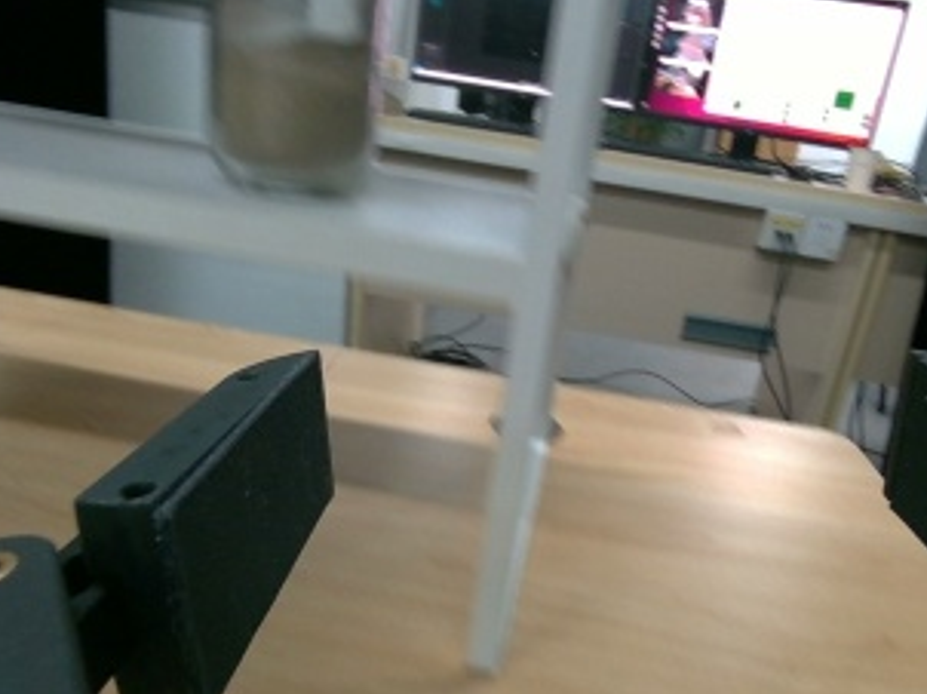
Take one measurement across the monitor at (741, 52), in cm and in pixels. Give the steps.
Real span ≈ 57.6 cm
Opposite edges: (653, 38), (889, 77)
Span in the image = √((889 - 653)² + (77 - 38)²) = 239 px
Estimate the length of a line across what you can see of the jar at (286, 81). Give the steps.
Real span ≈ 5.2 cm
Opposite edges: (213, 81), (372, 81)
Span in the image = 372 - 213 = 159 px
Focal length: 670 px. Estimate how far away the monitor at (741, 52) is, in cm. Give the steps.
Distance = focal length · real span / span in the image = 670 · 57.6 / 239 = 161.5 cm
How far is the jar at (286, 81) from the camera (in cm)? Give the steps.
Distance = focal length · real span / span in the image = 670 · 5.2 / 159 = 21.9 cm
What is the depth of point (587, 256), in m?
1.441
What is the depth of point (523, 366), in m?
0.176
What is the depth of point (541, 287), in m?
0.173
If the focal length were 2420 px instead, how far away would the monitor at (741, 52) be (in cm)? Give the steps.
Distance = focal length · real span / span in the image = 2420 · 57.6 / 239 = 583.2 cm
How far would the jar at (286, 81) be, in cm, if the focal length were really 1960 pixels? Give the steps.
Distance = focal length · real span / span in the image = 1960 · 5.2 / 159 = 64.1 cm
